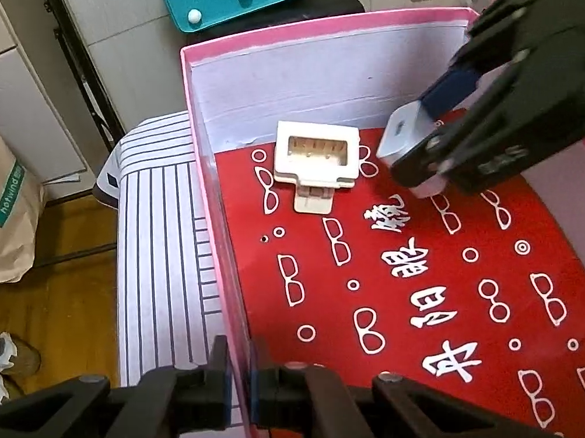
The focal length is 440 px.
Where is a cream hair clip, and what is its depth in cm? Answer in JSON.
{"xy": [317, 154], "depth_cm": 26.0}
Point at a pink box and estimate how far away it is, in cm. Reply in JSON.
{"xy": [323, 28], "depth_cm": 24.3}
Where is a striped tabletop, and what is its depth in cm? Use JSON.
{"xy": [161, 258], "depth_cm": 28.7}
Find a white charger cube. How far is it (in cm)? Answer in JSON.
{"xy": [399, 135], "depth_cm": 22.9}
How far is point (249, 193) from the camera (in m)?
0.282
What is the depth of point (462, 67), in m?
0.206
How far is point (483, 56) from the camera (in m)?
0.195
